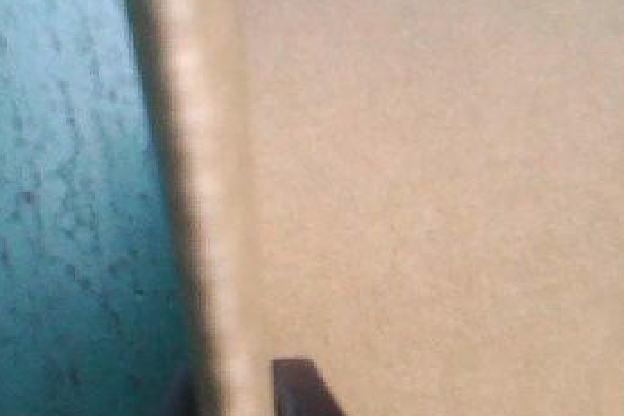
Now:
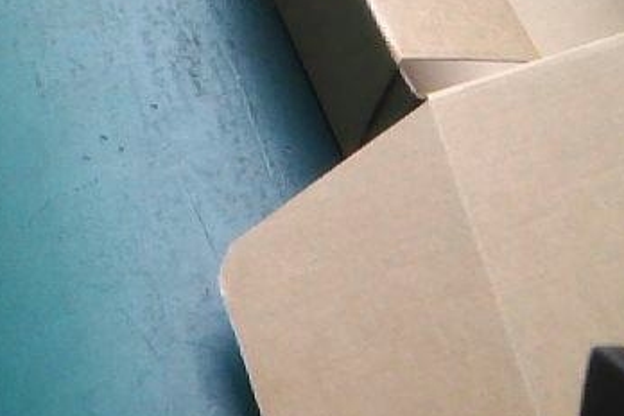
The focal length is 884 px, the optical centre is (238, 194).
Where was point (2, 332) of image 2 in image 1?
out of view
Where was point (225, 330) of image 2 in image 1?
out of view
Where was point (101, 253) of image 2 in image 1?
out of view
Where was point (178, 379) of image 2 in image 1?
out of view
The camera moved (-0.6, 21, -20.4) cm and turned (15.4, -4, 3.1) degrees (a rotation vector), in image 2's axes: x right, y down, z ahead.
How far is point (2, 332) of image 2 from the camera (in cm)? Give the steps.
In image 1: out of view, so can't triangulate
Depth: about 39.1 cm
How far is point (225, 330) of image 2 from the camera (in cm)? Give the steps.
In image 1: out of view, so can't triangulate
Depth: about 39.7 cm
